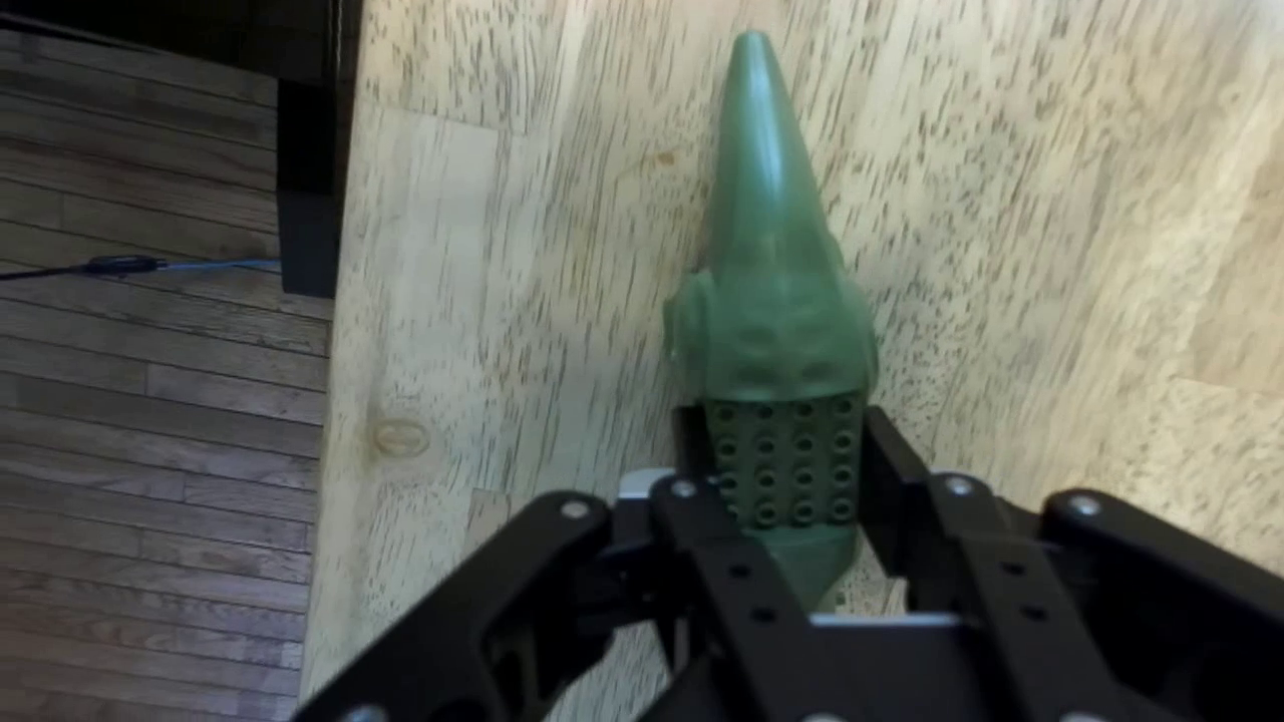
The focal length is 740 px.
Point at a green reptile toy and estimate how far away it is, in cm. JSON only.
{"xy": [768, 327], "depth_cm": 14.7}
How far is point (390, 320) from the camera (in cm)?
19.7
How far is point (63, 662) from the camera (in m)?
1.264
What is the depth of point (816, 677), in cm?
7.6
